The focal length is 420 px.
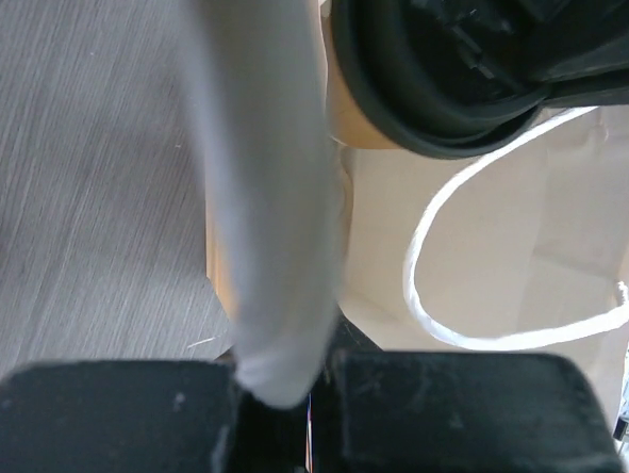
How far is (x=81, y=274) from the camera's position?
324 millimetres

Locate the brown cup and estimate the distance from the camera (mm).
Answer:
[356, 124], 158 mm

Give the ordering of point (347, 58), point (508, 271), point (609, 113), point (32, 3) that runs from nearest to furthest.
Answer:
point (347, 58)
point (609, 113)
point (508, 271)
point (32, 3)

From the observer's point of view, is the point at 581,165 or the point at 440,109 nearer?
the point at 440,109

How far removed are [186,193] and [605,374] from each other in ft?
0.972

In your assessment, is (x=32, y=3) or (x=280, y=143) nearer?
(x=280, y=143)

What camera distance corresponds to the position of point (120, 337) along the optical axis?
1.126ft

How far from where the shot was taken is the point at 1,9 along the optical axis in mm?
277

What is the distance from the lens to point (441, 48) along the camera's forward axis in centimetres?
13.0

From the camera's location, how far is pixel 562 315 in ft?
0.577

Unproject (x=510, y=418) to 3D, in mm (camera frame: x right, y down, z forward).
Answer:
(15, 14, 32)

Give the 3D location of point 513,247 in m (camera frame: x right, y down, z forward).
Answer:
(0.097, 0.005, 0.202)

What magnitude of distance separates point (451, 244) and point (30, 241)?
0.297 meters

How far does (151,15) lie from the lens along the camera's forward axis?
0.308 meters

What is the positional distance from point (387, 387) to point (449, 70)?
12.3 cm

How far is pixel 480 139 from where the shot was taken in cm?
14.6

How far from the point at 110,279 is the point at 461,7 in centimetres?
31.0

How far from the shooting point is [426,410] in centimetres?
3.2
